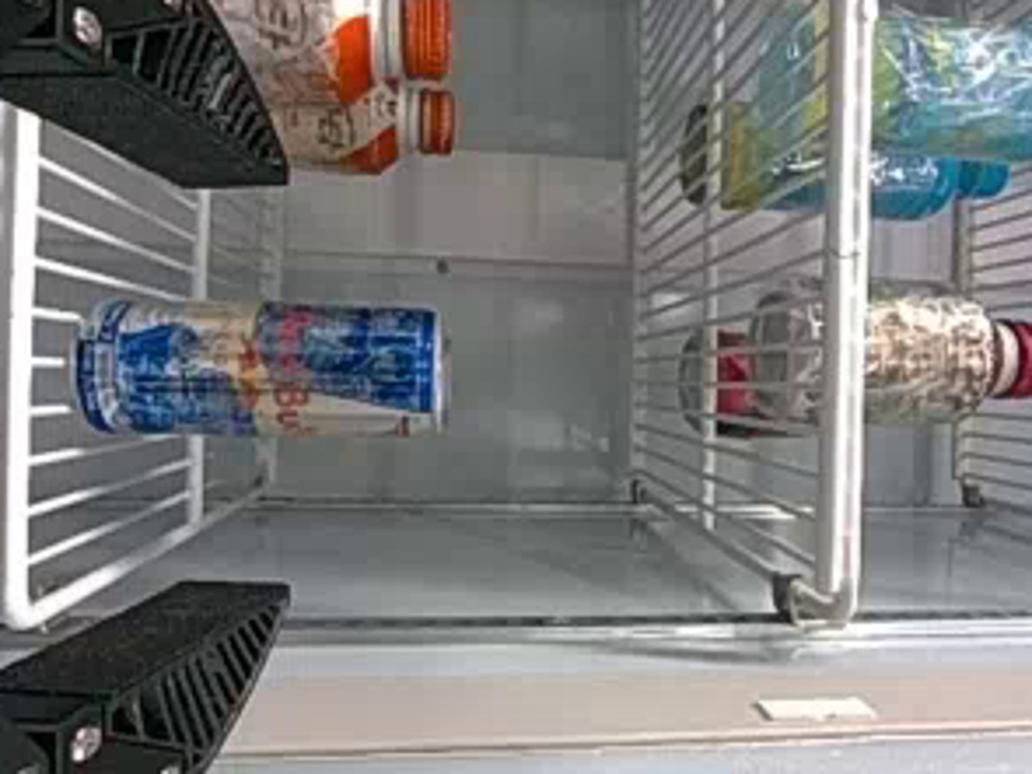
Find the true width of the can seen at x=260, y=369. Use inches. I'd say 2.0 inches.
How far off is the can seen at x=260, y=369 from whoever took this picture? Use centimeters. The can seen at x=260, y=369 sits about 28.4 centimeters away.
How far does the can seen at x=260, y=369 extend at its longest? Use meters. 0.135 meters or so.
